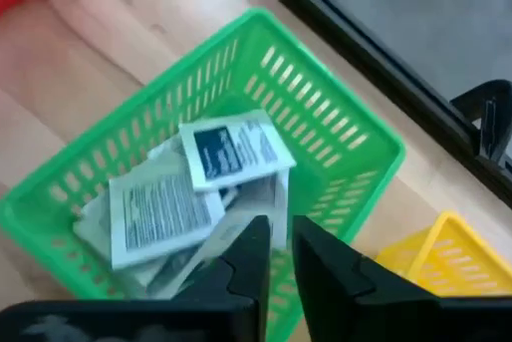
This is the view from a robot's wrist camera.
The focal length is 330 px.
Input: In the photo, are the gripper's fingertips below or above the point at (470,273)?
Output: above
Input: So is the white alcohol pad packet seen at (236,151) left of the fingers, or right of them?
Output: left
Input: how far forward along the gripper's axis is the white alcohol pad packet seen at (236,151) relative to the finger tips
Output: 6.6 cm
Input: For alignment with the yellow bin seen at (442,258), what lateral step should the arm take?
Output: 9.9 cm right
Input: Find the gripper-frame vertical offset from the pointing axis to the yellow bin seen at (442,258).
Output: 5.5 cm down
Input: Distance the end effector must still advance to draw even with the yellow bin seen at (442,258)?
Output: 6.5 cm
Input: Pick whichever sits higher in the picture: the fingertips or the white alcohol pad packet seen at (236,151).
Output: the white alcohol pad packet seen at (236,151)
